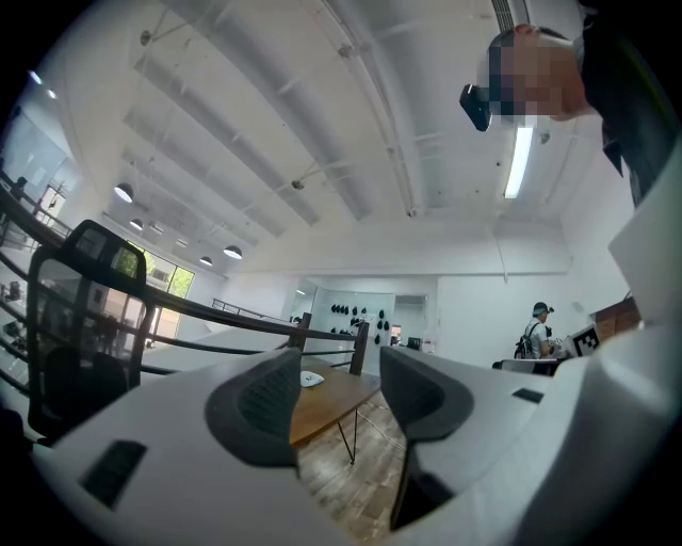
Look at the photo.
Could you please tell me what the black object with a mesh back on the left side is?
An office chair

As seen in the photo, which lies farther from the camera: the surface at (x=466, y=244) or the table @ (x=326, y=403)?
The surface at (x=466, y=244)

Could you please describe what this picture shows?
A fisheye view from a gripper with two dark jaws shows a bright, white-walled indoor space with a high beamed ceiling, furniture, a railing and two people wearing headgear.

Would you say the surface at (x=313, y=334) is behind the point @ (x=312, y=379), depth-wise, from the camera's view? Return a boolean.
True

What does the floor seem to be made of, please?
It seems to be made of wood or wood-look planks.

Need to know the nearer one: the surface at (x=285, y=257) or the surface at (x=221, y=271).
The surface at (x=285, y=257)

